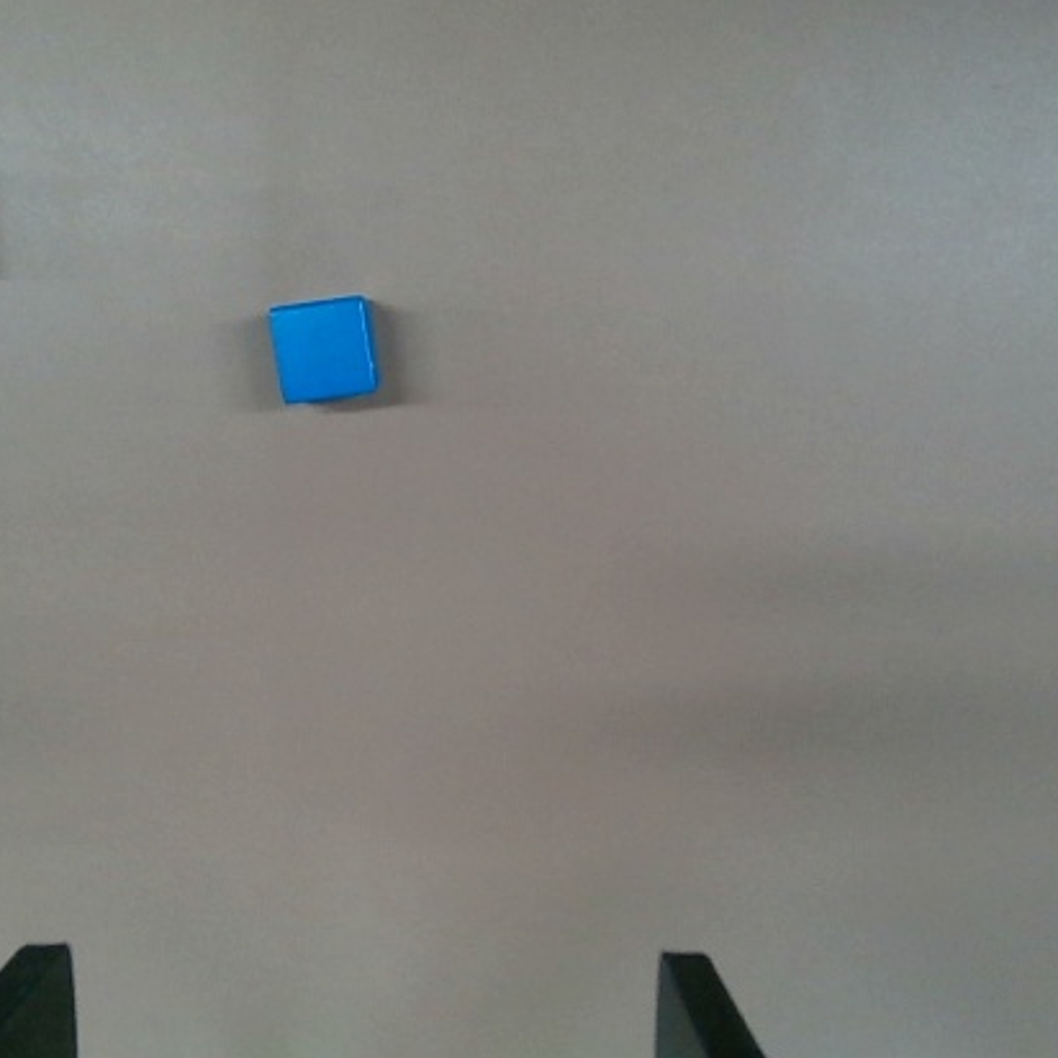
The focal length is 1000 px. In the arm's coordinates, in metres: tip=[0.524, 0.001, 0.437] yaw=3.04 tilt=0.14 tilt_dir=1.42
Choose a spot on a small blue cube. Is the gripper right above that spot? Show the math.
Small blue cube: at (319, 337)
Spot straight below the gripper: (421, 522)
Offset right in the picture ≈ -0.051 m
Offset up in the picture ≈ 0.105 m
Picture right, in the arm's axes = (cos(yaw), sin(yaw)) = (cos(3.04), sin(3.04)) = (-0.995, 0.101)
Picture up, in the arm's axes = (-sin(yaw), cos(yaw)) = (-0.101, -0.995)
Move = offset right × picture right + offset up × picture up = -0.051 × (-0.995, 0.101) + 0.105 × (-0.101, -0.995) = (0.040, -0.110) m
Goal = tip + move = (0.524, 0.001) + (0.040, -0.110) = (0.564, -0.109) m
Length of the move = √(0.040² + (-0.110)²) = 0.117 m
Lined up (within 0.02 m)? 0.117 ≥ 0.02, so no
